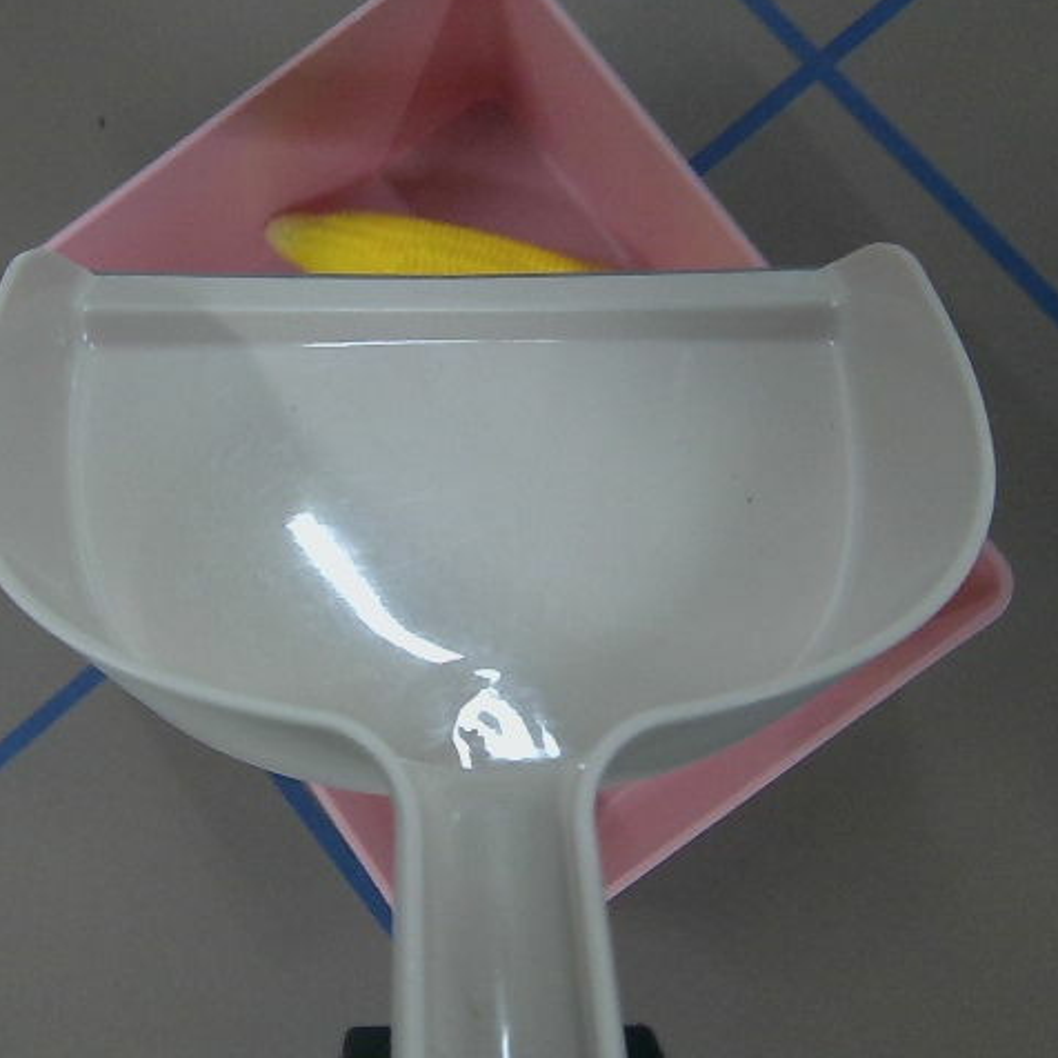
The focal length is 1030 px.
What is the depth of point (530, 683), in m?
0.235
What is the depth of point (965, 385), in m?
0.225
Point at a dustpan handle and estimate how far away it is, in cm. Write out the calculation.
Position in the image: (501, 923)
Edge pixels: (398, 911), (605, 911)
Size in the image = 605 - 398 = 207 px
True size ≈ 2.7 cm
Depth = focal length × true size / size in the image = 1030 × 2.7 / 207 = 13.4 cm
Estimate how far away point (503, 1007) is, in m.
0.132
